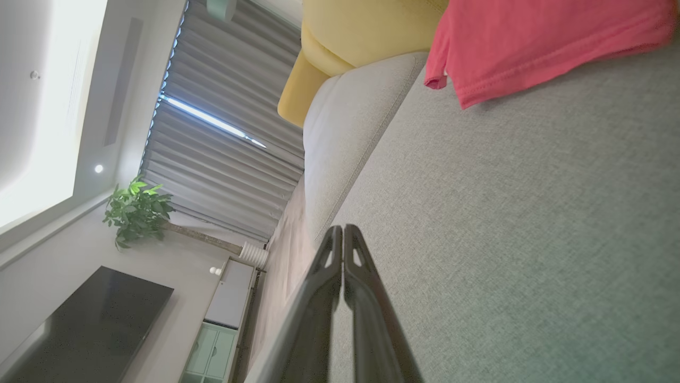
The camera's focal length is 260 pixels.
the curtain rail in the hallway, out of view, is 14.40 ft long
Prompt: What's the camera depth reading for the plant at pixel (137,212)?
Response: 2.88 m.

Prompt: Which has more distance from the camera: the garment at pixel (530,43) or the surface at (190,257)?
Response: The more distant is the surface at (190,257).

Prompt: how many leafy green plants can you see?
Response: just one

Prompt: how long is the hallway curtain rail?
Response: 14.40 ft

Prompt: distance from camera to the surface at (189,92)?
Response: I'd say 3.25 m.

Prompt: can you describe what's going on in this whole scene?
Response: it's a tilted view of a living room, seen from just above a light grey sofa with yellow cushions and a red cloth on it. dark gripper fingers poke in from the bottom edge. in the background there are grey curtains, a leafy potted plant, a wood-look floor and a dark tv-like screen on the wall.

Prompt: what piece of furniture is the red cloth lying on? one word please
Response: sofa

